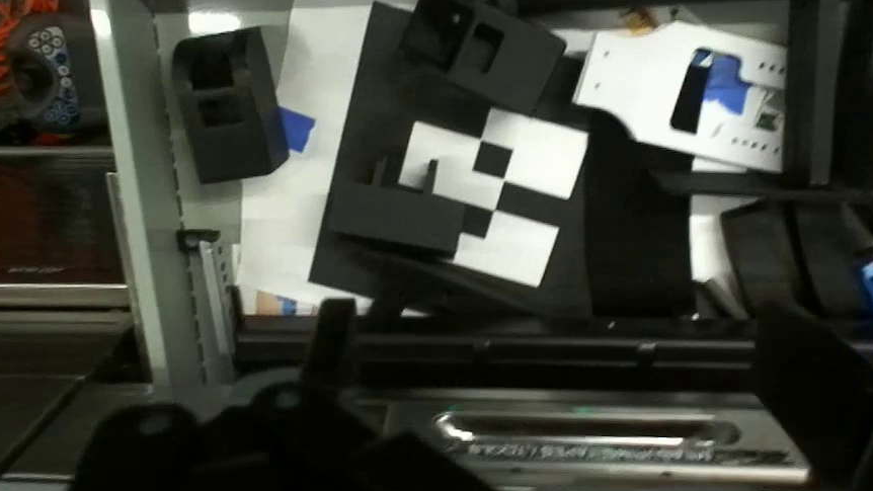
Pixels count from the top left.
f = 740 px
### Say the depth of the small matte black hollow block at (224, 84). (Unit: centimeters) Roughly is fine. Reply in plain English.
Seen from the camera, the small matte black hollow block at (224, 84) lies at a depth of 42 centimeters.

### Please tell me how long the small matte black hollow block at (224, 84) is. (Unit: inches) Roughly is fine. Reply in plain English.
The maximum extent of the small matte black hollow block at (224, 84) is roughly 3 inches.

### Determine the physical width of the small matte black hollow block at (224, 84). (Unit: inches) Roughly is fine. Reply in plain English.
To fit around the small matte black hollow block at (224, 84), the fingers should spread 2 inches.

